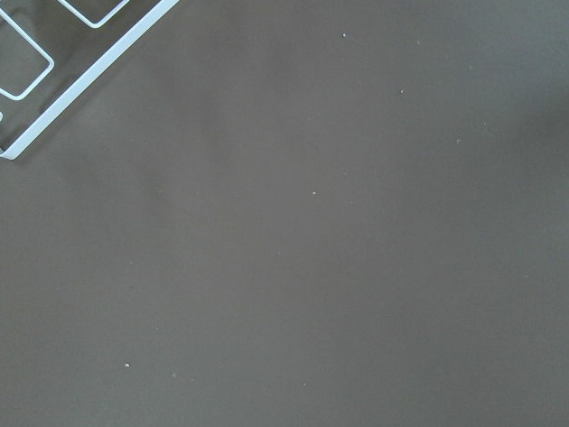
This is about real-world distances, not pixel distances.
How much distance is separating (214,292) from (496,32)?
0.31m

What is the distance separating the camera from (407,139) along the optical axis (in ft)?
1.11

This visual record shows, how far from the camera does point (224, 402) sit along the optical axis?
0.33 m

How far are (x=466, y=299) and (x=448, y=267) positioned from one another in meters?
0.03

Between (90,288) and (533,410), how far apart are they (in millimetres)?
362

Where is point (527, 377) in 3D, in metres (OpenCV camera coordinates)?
(0.188, 0.127, 0.323)

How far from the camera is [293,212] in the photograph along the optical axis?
0.34m

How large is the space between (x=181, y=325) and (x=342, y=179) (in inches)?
6.90

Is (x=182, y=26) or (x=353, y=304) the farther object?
(x=182, y=26)

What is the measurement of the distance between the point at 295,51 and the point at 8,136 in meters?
0.25

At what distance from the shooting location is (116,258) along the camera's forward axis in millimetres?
344

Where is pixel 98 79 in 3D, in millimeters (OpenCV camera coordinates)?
(-157, -113, 355)

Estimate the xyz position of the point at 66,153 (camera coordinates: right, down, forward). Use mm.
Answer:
(-183, -50, 352)

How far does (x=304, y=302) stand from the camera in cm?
33.5

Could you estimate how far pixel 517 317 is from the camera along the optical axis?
12.84 inches

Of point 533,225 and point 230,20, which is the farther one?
point 230,20

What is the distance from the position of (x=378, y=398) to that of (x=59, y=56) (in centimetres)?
38.6

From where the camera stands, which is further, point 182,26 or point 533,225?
point 182,26

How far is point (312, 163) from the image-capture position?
1.121 feet

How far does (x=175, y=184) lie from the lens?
34.6 centimetres

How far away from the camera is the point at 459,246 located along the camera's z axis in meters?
0.33
